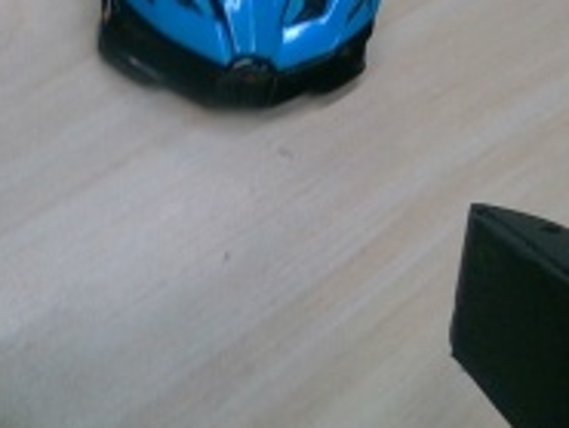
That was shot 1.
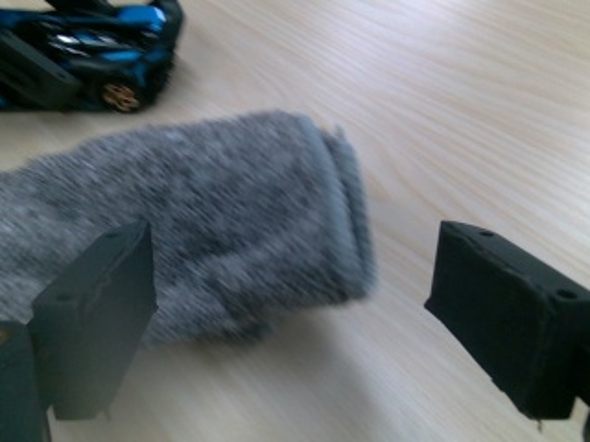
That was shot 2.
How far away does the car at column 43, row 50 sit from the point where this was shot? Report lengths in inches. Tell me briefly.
Somewhere near 7.7 inches.

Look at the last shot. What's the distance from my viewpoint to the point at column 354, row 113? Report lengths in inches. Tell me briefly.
Around 8.7 inches.

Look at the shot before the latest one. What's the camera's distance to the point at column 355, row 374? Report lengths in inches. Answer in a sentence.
Its depth is about 5.7 inches.

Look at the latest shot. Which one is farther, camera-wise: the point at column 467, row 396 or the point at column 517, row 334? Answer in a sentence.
I think the point at column 467, row 396.

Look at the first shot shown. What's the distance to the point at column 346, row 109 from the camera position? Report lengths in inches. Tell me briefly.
About 6.9 inches.

